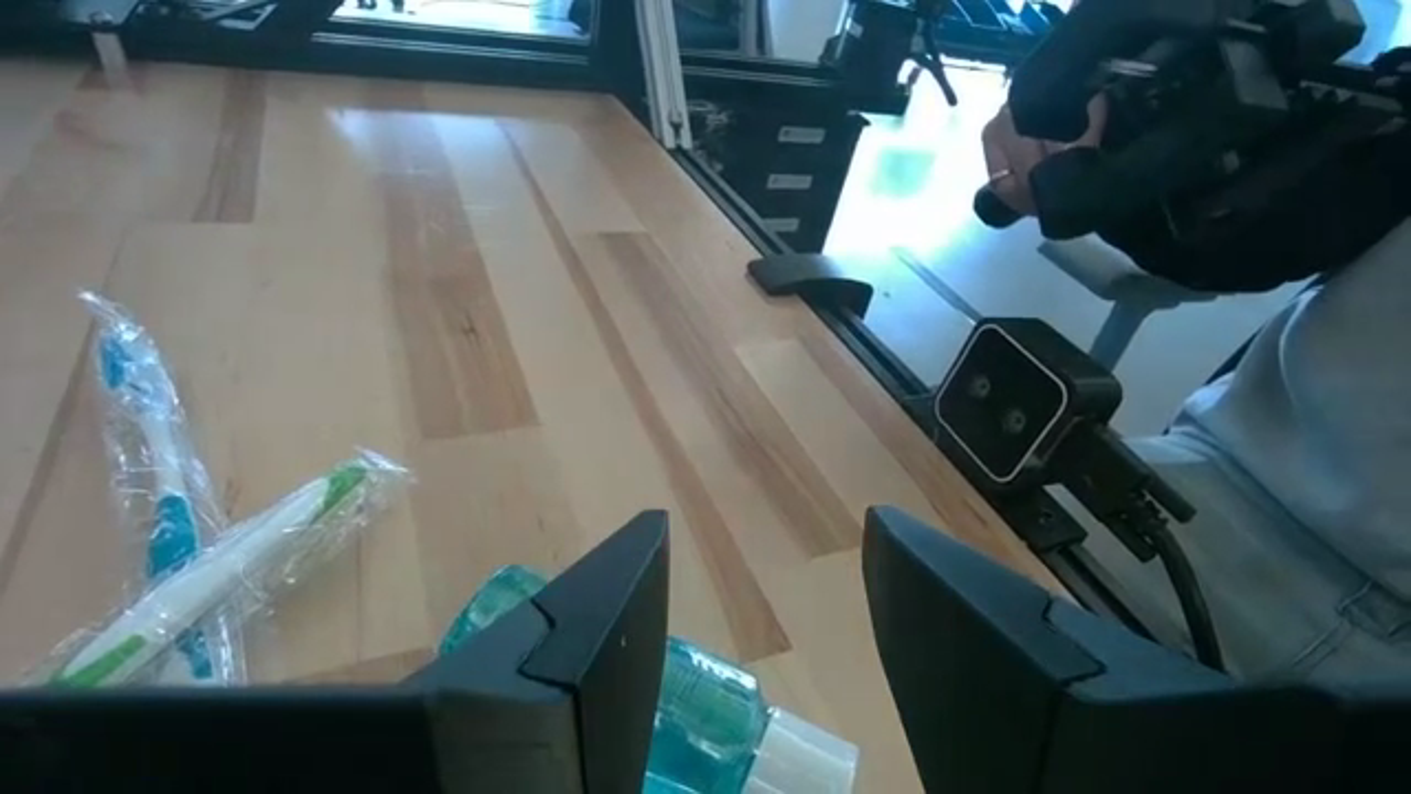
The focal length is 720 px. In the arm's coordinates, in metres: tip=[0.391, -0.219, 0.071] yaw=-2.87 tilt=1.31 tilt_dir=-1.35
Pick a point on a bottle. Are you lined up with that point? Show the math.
Bottle: at (733, 746)
Where the gripper would land, going straight down: (707, 734)
Gap right in the image ≈ 0.006 m
Gap up in the image ≈ -0.002 m
Image right, in the arm's axes = (cos(yaw), sin(yaw)) = (cos(-2.87), sin(-2.87)) = (-0.963, -0.268)
Image up, in the arm's axes = (-sin(yaw), cos(yaw)) = (0.268, -0.963)
Move = gap right · image right + gap up · image up = 0.006 · (-0.963, -0.268) + (-0.002) · (0.268, -0.963) = (-0.006, 0.000) m
New position = tip + move = (0.391, -0.219) + (-0.006, 0.000) = (0.385, -0.219) m
Length of the move = √((-0.006)² + 0.000²) = 0.006 m
Lined up (within 0.02 m)? 0.006 < 0.02, so yes
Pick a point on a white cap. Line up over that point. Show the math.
White cap: at (805, 759)
Where the gripper would land, going straight down: (707, 734)
Gap right in the image ≈ 0.021 m
Gap up in the image ≈ -0.002 m
Image right, in the arm's axes = (cos(yaw), sin(yaw)) = (cos(-2.87), sin(-2.87)) = (-0.963, -0.268)
Image up, in the arm's axes = (-sin(yaw), cos(yaw)) = (0.268, -0.963)
Move = gap right · image right + gap up · image up = 0.021 · (-0.963, -0.268) + (-0.002) · (0.268, -0.963) = (-0.021, -0.004) m
New position = tip + move = (0.391, -0.219) + (-0.021, -0.004) = (0.370, -0.223) m
Length of the move = √((-0.021)² + (-0.004)²) = 0.021 m
Lined up before moving (within 0.02 m)? 0.021 ≥ 0.02, so no
